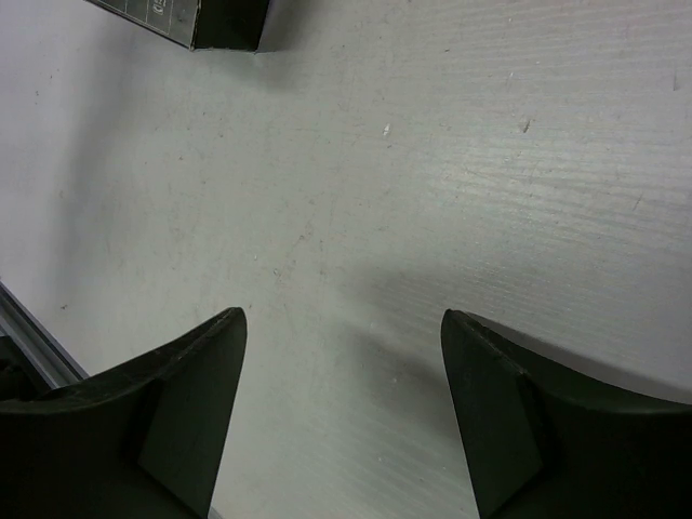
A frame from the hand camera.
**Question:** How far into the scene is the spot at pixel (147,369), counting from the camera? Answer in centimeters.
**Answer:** 8.9 centimeters

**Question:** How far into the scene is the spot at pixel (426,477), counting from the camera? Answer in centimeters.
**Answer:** 15.6 centimeters

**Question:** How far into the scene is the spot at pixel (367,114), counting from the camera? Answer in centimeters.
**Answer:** 17.6 centimeters

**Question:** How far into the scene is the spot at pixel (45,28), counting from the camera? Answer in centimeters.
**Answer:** 43.0 centimeters

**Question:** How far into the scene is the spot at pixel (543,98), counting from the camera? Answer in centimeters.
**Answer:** 13.2 centimeters

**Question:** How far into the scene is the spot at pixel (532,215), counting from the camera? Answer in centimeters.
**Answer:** 13.4 centimeters

